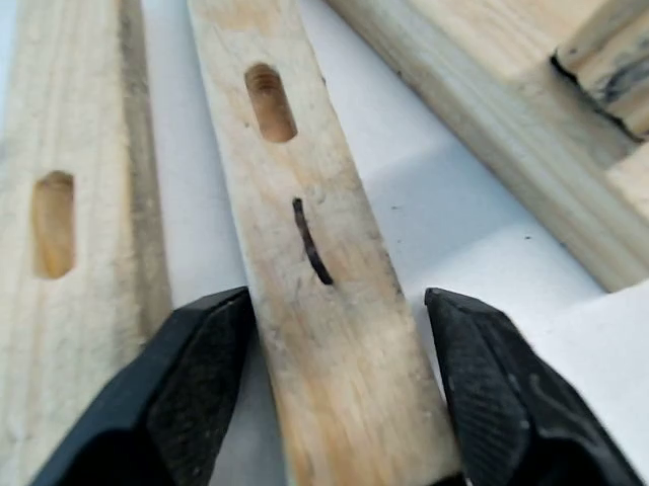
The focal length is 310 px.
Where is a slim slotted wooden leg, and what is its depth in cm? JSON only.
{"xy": [295, 203], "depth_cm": 8.9}
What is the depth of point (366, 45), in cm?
13.6
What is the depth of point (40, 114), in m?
0.104
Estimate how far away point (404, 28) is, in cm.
11.7
